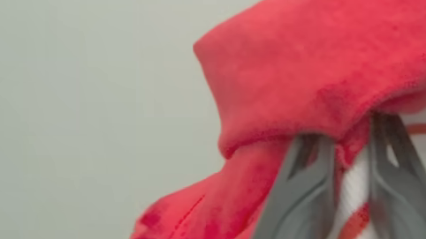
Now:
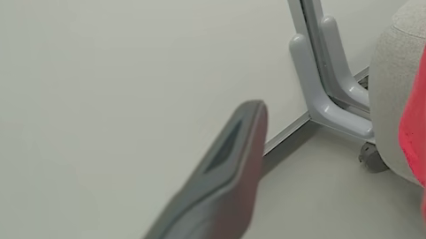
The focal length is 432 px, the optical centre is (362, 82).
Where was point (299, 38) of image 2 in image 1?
hidden
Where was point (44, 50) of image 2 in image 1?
[165, 106]
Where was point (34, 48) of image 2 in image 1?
[157, 103]
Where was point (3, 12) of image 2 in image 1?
[137, 75]
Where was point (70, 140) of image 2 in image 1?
[177, 180]
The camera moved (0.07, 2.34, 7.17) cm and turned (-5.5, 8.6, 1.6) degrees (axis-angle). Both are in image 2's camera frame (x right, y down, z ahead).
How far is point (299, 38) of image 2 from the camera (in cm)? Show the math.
In image 1: hidden, so can't triangulate
Depth by eye ≈ 78.9 cm
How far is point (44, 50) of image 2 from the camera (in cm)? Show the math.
In image 1: (165, 106)
Lens distortion: too large to triangulate
Depth by eye ≈ 50.1 cm
